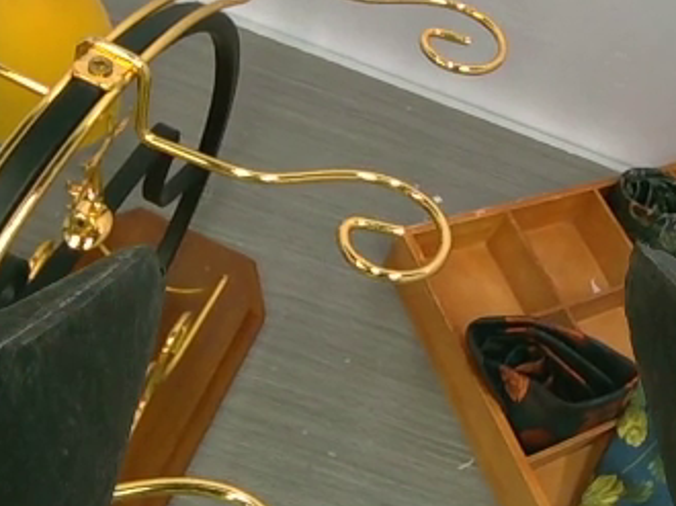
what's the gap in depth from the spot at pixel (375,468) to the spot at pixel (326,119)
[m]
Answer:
0.144 m.
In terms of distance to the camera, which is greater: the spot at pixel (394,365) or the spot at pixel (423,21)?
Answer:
The spot at pixel (423,21).
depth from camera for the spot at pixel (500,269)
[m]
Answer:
0.612 m.
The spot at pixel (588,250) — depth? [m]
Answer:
0.640 m.
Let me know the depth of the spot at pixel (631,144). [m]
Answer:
0.714 m.
